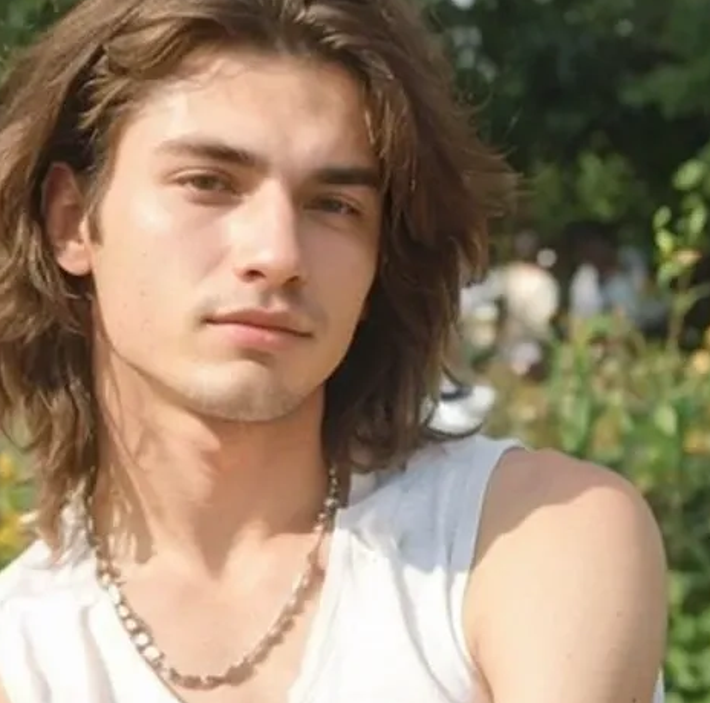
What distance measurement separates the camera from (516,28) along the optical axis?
68.7 feet

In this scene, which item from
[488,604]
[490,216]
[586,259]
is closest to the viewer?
[488,604]

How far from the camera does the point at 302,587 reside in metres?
1.80

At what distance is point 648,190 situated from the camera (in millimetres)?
23573

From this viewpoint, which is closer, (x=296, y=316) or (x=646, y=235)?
(x=296, y=316)

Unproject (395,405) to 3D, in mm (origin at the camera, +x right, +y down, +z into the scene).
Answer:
(36, 47, 1920)

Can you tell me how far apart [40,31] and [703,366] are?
2.98m

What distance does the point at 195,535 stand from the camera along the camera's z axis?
186cm

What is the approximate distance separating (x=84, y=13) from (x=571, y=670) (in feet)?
2.29

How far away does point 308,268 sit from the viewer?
1721mm

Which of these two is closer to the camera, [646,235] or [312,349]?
[312,349]

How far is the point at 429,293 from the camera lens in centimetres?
194

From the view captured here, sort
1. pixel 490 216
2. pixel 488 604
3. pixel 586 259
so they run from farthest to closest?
pixel 586 259
pixel 490 216
pixel 488 604

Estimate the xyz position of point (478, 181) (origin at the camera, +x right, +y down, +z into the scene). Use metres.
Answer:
(0.11, -0.15, 1.95)

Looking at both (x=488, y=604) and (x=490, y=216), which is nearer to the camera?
(x=488, y=604)

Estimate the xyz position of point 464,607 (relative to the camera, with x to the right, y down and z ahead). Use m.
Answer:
(0.09, 0.20, 1.72)

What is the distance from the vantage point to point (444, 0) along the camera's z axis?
1967 cm

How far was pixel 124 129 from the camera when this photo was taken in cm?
180

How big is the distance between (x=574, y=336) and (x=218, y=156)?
2744 millimetres

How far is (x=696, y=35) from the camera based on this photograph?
20501 millimetres

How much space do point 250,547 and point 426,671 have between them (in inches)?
9.5

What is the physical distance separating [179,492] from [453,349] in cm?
38

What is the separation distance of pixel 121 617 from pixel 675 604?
1794 millimetres
